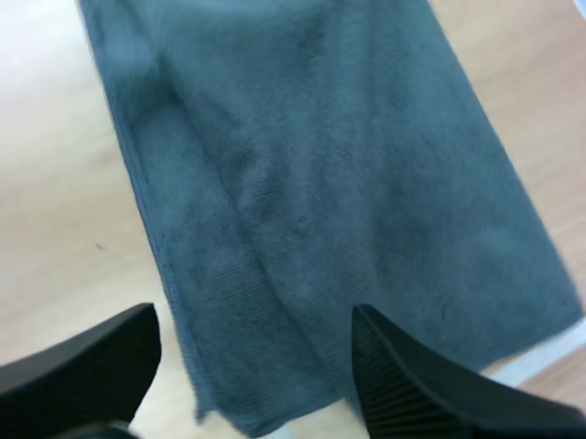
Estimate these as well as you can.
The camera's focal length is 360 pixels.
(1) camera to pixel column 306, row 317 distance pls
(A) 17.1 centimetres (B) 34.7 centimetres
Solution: (A) 17.1 centimetres
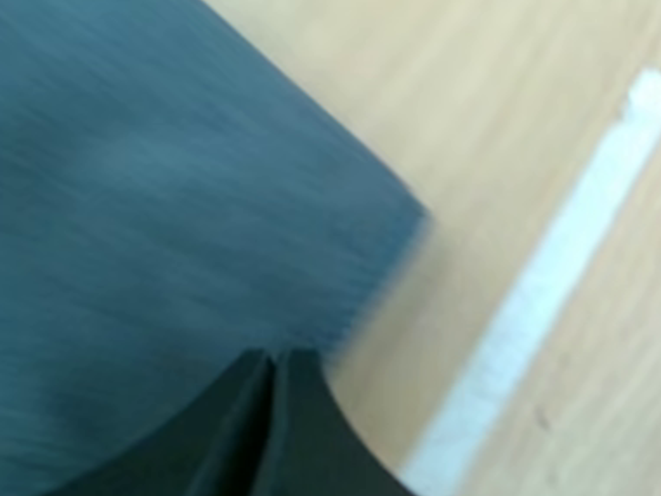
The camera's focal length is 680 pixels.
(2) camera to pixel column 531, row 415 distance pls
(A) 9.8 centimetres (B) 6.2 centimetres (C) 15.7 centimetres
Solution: (C) 15.7 centimetres
